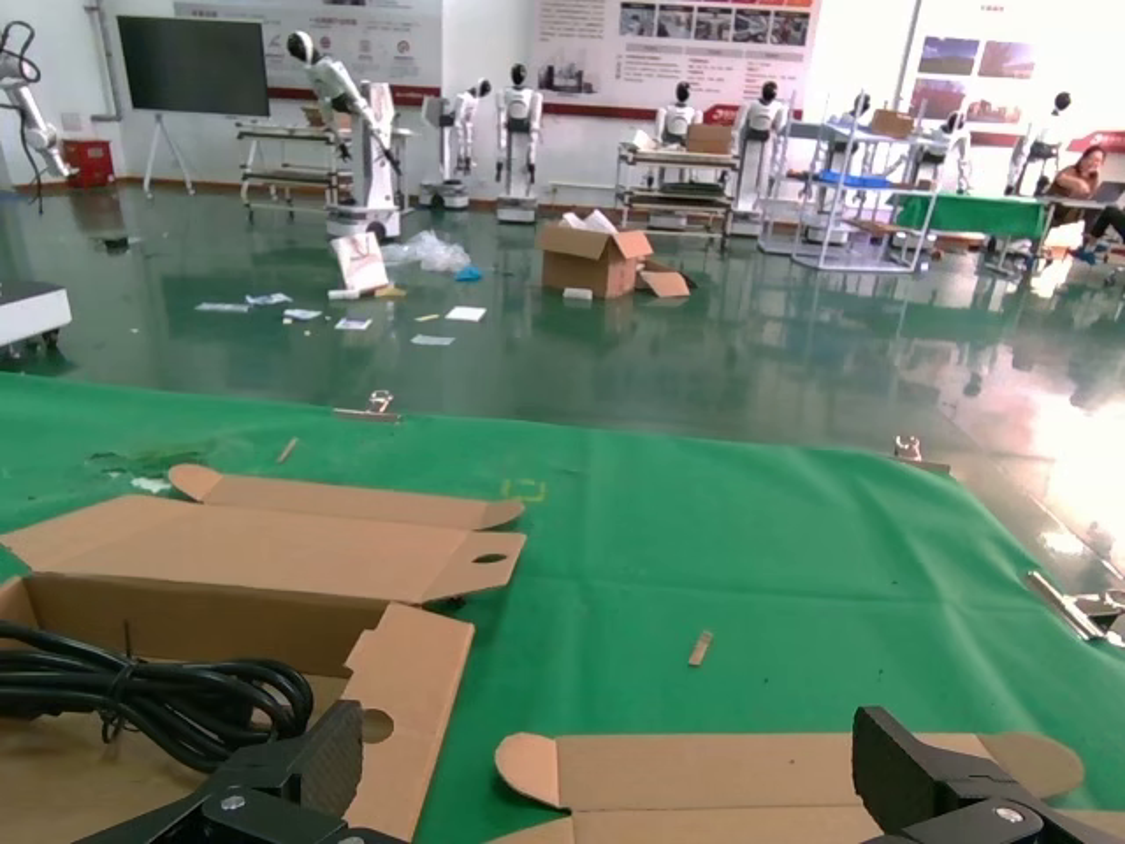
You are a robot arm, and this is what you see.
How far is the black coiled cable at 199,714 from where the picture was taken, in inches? 12.7 inches
